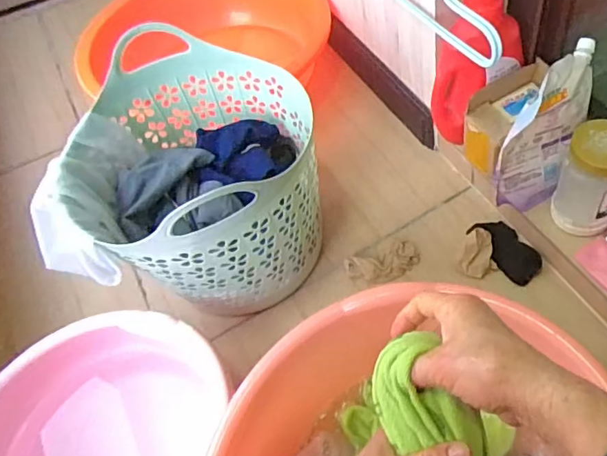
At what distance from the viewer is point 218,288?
820mm

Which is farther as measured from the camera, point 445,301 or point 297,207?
point 297,207

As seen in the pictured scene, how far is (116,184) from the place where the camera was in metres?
0.839

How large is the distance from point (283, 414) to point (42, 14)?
1.502 metres

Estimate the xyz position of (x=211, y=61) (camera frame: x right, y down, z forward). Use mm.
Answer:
(-144, -273, 887)

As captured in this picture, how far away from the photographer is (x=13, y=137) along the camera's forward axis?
1.330 metres

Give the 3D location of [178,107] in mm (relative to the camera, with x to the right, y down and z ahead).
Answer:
(-204, -206, 939)

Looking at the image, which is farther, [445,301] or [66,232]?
[66,232]

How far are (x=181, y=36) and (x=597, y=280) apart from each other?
2.415 ft

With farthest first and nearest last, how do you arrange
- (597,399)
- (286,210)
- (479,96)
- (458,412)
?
(479,96)
(286,210)
(458,412)
(597,399)

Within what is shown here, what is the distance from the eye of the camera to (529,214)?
854 millimetres

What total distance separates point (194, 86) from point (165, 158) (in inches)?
5.59

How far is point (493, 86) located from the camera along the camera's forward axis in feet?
2.700

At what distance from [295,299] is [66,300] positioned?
404 millimetres

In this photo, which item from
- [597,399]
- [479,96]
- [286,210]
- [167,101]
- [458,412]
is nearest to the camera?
[597,399]

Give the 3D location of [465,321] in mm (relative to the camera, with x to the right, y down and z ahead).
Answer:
(113, 65, 361)

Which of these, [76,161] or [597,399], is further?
[76,161]

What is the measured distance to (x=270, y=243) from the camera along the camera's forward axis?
770 millimetres

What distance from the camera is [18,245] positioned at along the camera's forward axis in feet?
4.022

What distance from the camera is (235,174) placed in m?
0.877

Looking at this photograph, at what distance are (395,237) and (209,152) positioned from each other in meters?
0.349

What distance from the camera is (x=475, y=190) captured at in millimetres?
965

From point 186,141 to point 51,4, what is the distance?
41.77 inches
